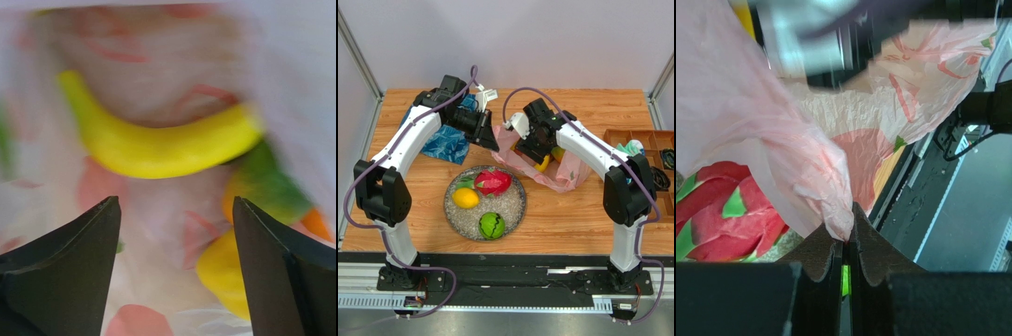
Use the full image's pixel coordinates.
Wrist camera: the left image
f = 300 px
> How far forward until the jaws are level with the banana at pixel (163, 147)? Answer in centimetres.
Around 6.4 centimetres
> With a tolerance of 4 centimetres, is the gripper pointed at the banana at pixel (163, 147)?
Yep
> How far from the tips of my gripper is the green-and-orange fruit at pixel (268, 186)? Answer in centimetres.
Around 11.9 centimetres
